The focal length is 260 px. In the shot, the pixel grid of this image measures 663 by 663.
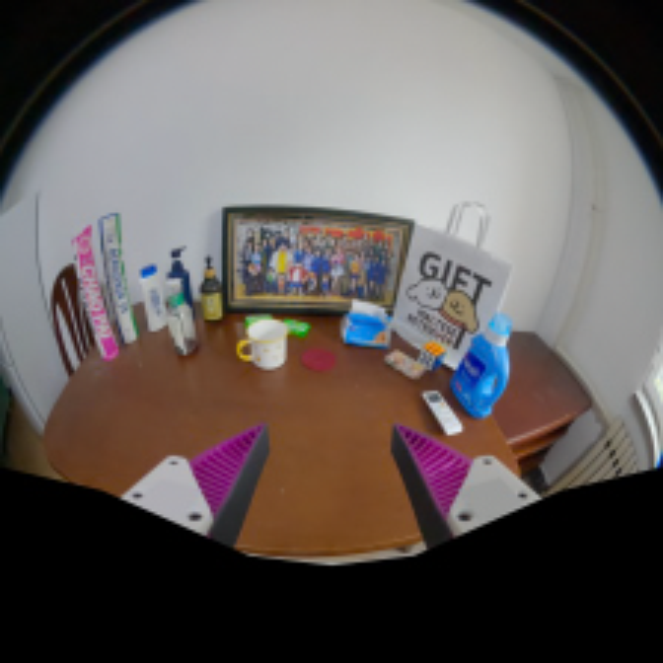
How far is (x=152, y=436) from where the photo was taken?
15.27 inches

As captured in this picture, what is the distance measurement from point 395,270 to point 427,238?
21.0cm

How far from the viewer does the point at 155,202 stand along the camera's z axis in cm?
65.1

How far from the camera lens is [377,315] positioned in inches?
27.85

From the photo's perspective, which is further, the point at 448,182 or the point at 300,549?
the point at 448,182

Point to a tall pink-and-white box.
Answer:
(96, 285)

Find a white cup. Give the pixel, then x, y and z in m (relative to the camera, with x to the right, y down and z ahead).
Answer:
(267, 344), at (-0.145, 0.033, 0.564)

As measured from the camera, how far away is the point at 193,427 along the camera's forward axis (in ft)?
1.42

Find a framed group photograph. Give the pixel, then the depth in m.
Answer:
(318, 261), 0.787 m

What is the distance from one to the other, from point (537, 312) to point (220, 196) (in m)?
1.63

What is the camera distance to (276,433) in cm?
46.1

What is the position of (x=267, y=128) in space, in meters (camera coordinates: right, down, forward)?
(-0.203, -0.627, 0.600)

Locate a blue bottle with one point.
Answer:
(486, 365)

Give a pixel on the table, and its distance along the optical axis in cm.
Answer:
(297, 445), 44.5 cm

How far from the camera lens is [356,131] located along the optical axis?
2.101 ft

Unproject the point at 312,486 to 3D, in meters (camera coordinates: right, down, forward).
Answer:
(-0.035, 0.264, 0.377)

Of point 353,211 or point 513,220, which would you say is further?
point 513,220

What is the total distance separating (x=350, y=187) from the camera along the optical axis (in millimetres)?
746

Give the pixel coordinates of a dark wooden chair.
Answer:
(63, 309)

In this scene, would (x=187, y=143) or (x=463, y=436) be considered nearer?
(x=463, y=436)

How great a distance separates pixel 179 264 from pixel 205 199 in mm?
246

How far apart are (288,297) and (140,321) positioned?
0.54m

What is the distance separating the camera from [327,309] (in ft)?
2.75
